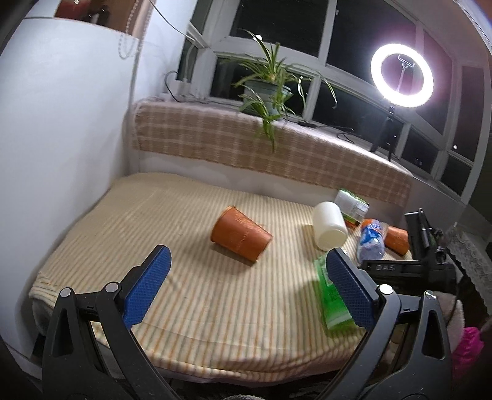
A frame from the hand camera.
> Which would be the incorrect pick if the instruction was 'take the one on the right in this view', the white cup @ (328, 224) or the orange paper cup @ (234, 231)?
a) the orange paper cup
b) the white cup
a)
> Sweeping your eyes across the image from right to left, which do you reach first, the orange paper cup @ (234, 231) or the white cup @ (328, 224)?
a) the orange paper cup
b) the white cup
b)
